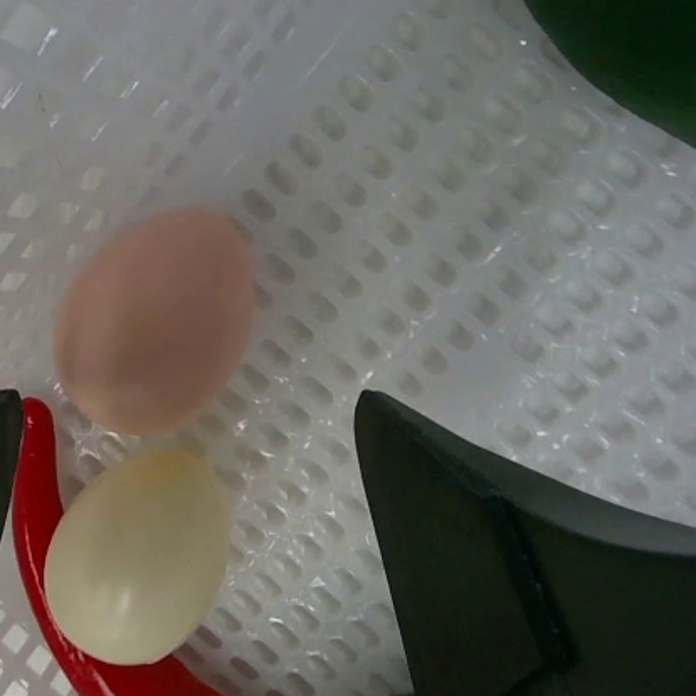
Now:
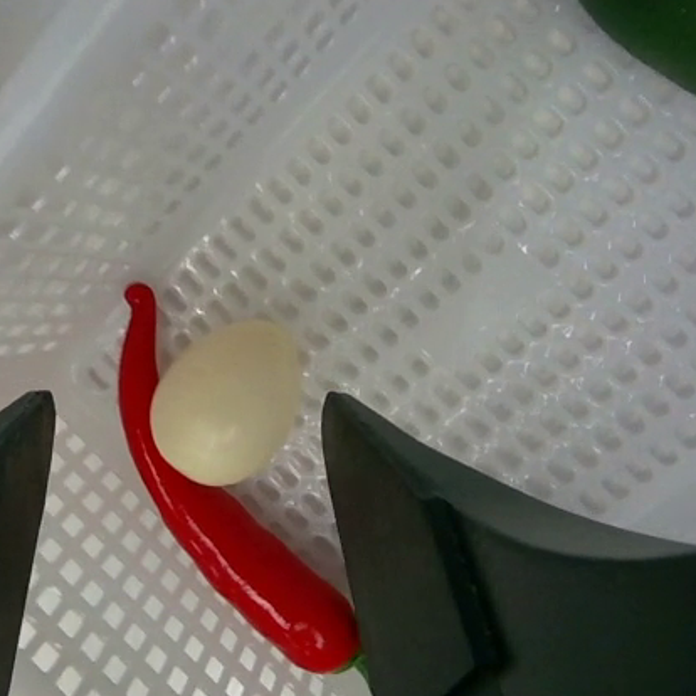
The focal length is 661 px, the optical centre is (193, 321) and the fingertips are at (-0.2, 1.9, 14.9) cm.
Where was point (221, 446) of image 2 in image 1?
[135, 612]
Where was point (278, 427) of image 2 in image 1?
[205, 586]
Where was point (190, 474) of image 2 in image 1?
[99, 655]
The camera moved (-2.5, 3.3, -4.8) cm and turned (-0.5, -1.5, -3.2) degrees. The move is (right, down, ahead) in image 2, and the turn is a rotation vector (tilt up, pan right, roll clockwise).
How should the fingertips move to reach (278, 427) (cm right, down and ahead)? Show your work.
Match in image 1: (205, 586)
Lens distortion: small
Corrected for the turn = (205, 586) rotated by (0.5, 1.5, 3.2) degrees = (208, 580)
Parallax in y = 580 - 427 = 153 px
Pixels from centre = 580 - 321 = 259 px
Depth = (focal length × move down - pixels from centre × move ahead) / parallax = (661 × 3.3 - 259 × (-4.8)) / 153 = (2181.3 - (-1243.2)) / 153 = 3424.5 / 153 = 22.4 cm
Right of the camera = (x - centre x) × depth / focal length = (278 - 193) × 22.4 / 661 = 2.9 cm
Down from the camera = (y - centre y) × depth / focal length = (427 - 321) × 22.4 / 661 = 3.6 cm
Offset = (right, down, depth) - fingertips = (2.9, 3.6, 22.4) - (-0.2, 1.9, 14.9) = (3.1, 1.7, 7.5) cm
Between the fingers? no
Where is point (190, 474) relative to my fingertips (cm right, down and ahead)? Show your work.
Match in image 1: (99, 655)
Lens distortion: small
Corrected for the turn = (99, 655) rotated by (0.5, 1.5, 3.2) degrees = (99, 641)
Parallax in y = 641 - 474 = 167 px
Pixels from centre = 641 - 321 = 320 px
Depth = (focal length × move down - pixels from centre × move ahead) / parallax = (661 × 3.3 - 320 × (-4.8)) / 167 = (2181.3 - (-1536)) / 167 = 3717.3 / 167 = 22.3 cm
Right of the camera = (x - centre x) × depth / focal length = (190 - 193) × 22.3 / 661 = -0.1 cm
Down from the camera = (y - centre y) × depth / focal length = (474 - 321) × 22.3 / 661 = 5.2 cm
Offset = (right, down, depth) - fingertips = (-0.1, 5.2, 22.3) - (-0.2, 1.9, 14.9) = (0.1, 3.3, 7.4) cm
Between the fingers? no
